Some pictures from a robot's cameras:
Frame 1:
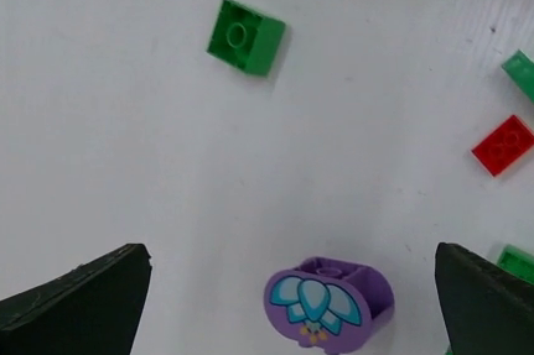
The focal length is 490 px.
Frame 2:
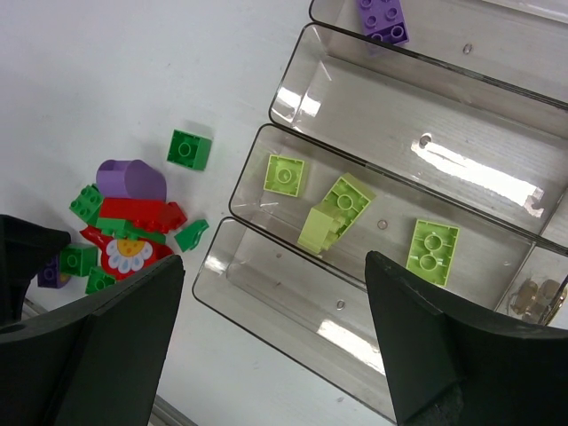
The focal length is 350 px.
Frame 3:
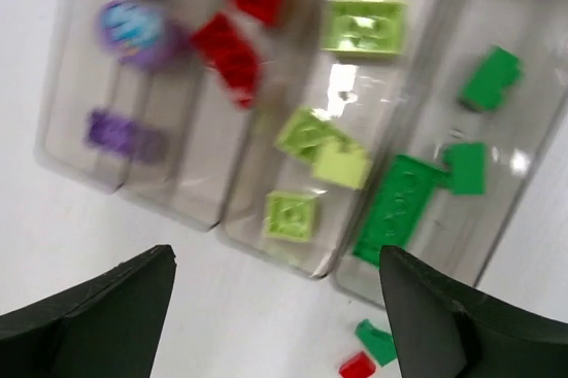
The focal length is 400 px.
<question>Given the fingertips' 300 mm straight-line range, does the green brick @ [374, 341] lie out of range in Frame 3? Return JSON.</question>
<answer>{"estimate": false}</answer>
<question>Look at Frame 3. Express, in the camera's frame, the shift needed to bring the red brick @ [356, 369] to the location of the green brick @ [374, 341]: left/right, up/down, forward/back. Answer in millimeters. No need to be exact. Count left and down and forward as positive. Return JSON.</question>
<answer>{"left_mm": -11, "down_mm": -25, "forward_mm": -10}</answer>
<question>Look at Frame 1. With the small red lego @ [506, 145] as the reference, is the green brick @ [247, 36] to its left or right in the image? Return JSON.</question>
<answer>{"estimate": "left"}</answer>
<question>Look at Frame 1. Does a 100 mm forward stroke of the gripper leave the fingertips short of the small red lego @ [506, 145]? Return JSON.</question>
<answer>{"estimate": false}</answer>
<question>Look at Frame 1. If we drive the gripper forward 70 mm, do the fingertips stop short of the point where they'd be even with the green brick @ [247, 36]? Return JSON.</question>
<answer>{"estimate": true}</answer>
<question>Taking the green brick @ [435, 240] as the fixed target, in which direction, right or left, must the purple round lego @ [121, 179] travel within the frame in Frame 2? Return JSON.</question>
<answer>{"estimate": "right"}</answer>
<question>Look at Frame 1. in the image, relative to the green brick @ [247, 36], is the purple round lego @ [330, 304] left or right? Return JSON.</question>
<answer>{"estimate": "right"}</answer>
